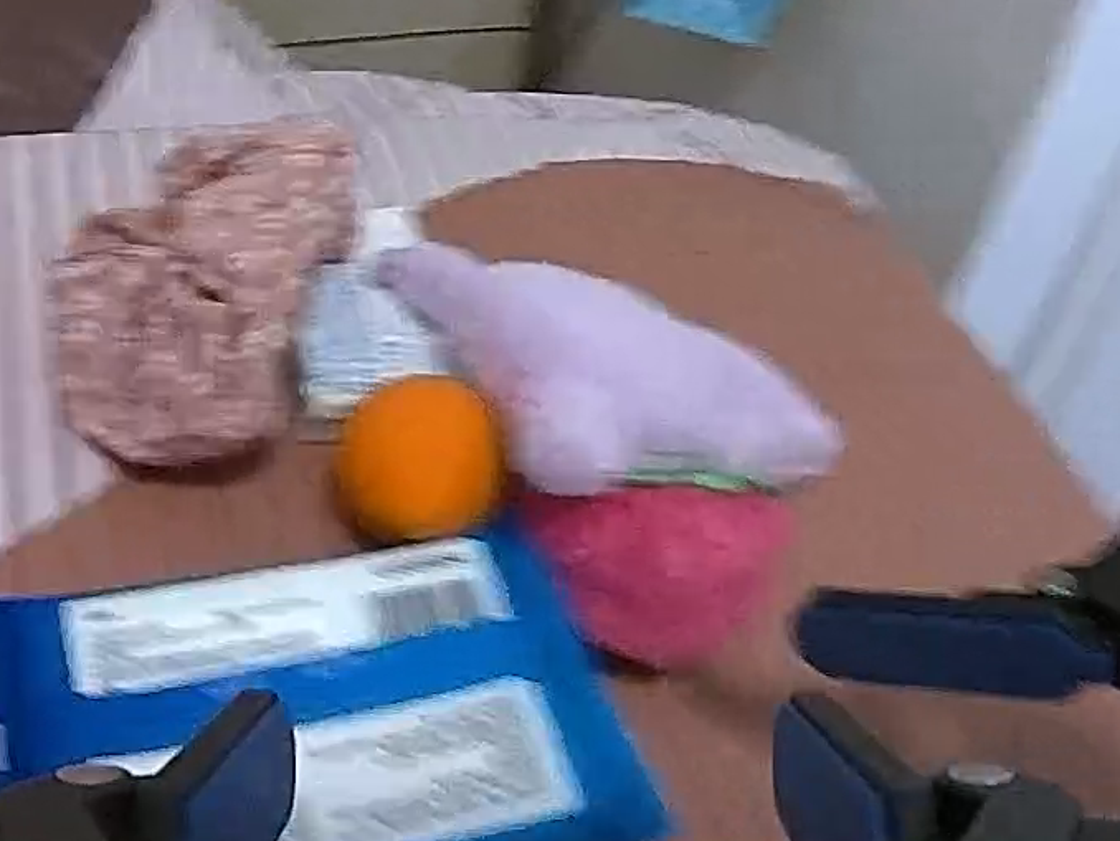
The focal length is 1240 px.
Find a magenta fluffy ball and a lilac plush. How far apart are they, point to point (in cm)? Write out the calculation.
Magenta fluffy ball: pixel (668, 567), depth ≈ 26.1 cm
Lilac plush: pixel (610, 385), depth ≈ 27.0 cm
Difference in the image plane ≈ 4.1 cm
Depth difference = 27.0 - 26.1 = 0.9 cm
Total distance = sqrt(difference in the image plane^2 + depth difference^2) = sqrt(4.1^2 + 0.9^2) = 4.2 cm
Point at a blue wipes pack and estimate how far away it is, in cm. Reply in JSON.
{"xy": [346, 716], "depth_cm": 23.7}
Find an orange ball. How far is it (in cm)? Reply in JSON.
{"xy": [420, 460], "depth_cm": 27.0}
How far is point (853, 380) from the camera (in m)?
0.383
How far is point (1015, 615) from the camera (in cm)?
19.2
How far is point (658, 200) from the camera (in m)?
0.436
